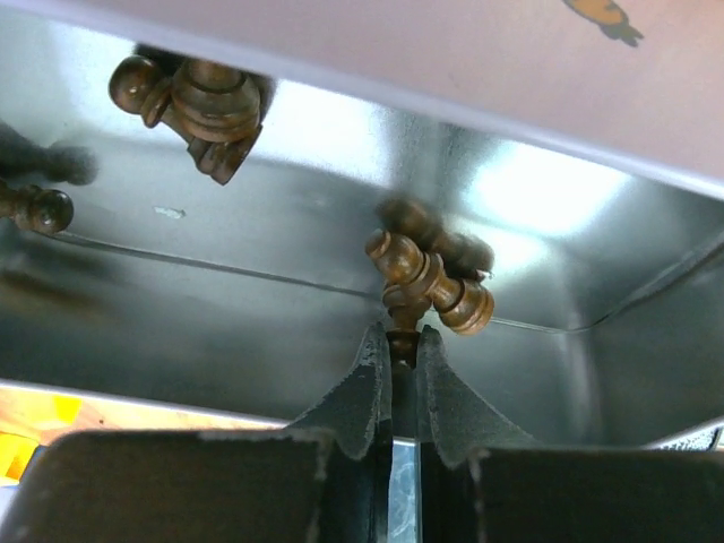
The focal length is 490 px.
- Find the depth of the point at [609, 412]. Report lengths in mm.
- 143 mm.
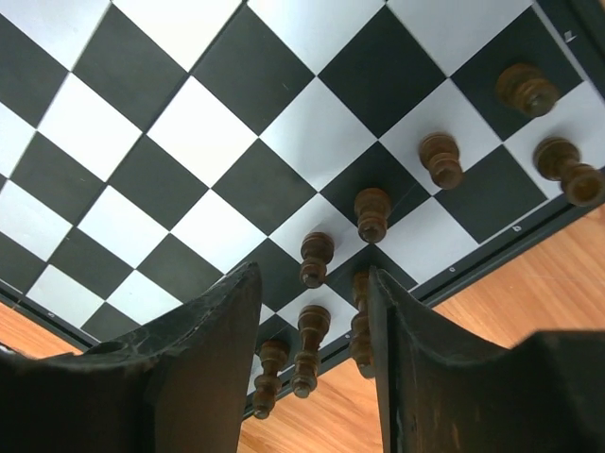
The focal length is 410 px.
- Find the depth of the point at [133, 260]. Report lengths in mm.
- 221 mm.
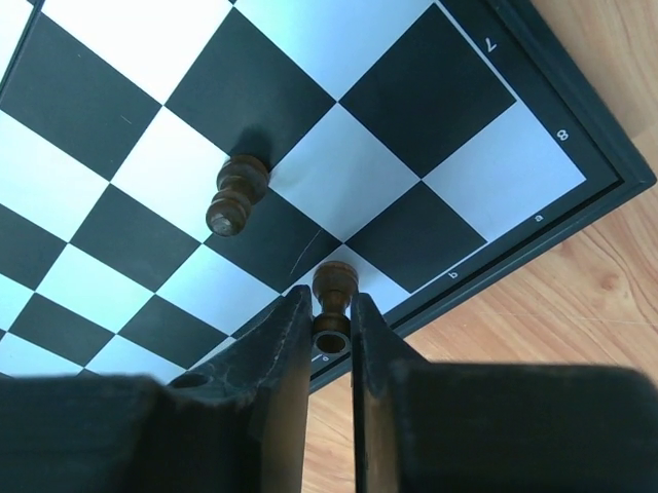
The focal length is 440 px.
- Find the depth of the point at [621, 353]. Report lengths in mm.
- 209 mm.
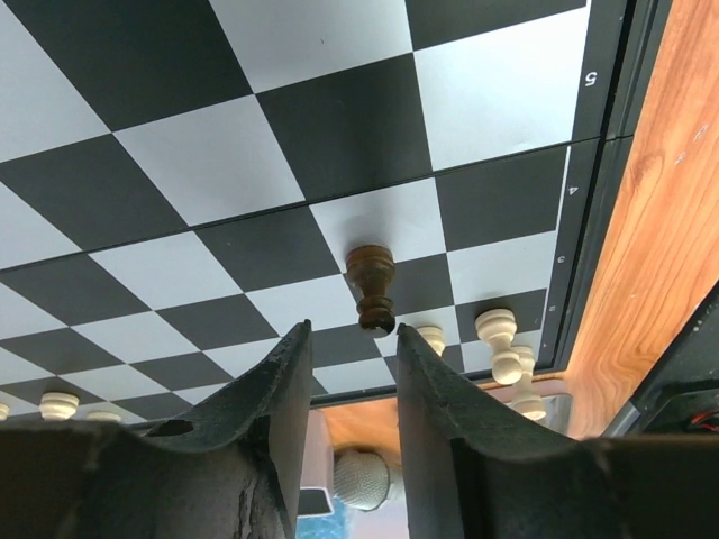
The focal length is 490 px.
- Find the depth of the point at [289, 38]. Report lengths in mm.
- 97 mm.
